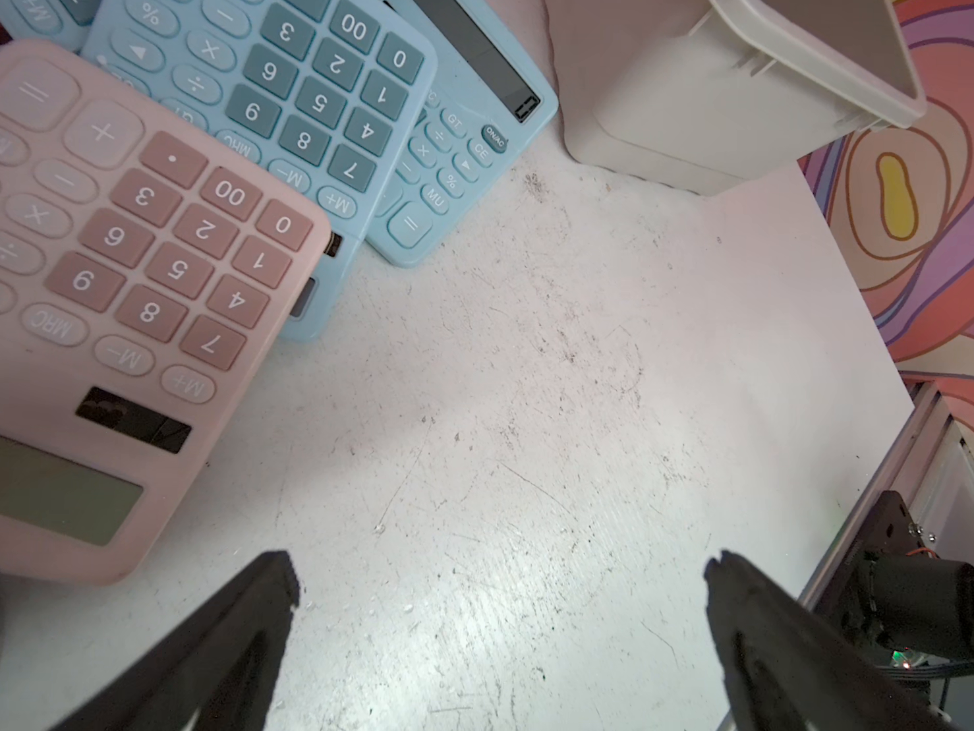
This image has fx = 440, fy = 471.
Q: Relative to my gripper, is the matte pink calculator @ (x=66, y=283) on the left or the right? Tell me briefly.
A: Left, that's it.
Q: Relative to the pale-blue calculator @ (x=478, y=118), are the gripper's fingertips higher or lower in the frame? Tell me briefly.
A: In the frame, the gripper's fingertips appear lower than the pale-blue calculator @ (x=478, y=118).
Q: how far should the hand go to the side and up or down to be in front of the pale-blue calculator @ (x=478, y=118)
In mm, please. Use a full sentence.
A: Move 10 millimeters to the left and 73 millimeters up to align with the pale-blue calculator @ (x=478, y=118).
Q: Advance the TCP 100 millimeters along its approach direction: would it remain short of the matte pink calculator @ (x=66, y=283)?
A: no
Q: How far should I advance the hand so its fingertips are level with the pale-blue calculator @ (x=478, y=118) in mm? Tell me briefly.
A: I'd say 227 millimeters.
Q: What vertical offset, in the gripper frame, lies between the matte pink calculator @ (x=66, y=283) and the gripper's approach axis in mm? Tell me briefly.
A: Approximately 34 millimeters up.
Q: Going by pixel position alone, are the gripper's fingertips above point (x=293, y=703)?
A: Yes.
